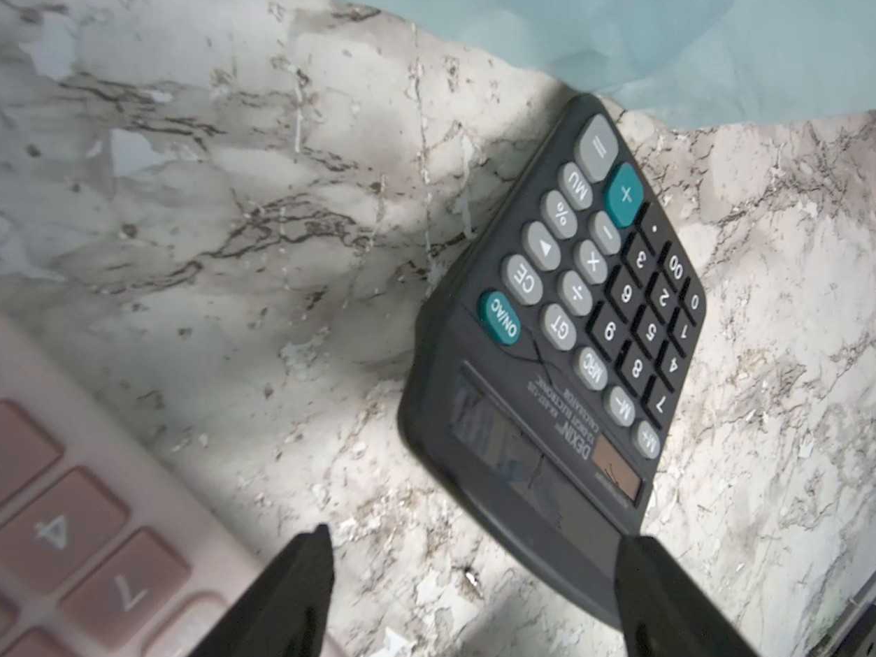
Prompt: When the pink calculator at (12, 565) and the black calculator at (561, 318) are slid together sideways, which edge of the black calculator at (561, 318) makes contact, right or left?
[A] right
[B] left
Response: [B]

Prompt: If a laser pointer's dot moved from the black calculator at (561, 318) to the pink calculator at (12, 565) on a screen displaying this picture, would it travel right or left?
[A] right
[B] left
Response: [B]

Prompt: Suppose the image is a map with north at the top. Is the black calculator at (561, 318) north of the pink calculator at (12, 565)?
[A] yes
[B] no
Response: [A]

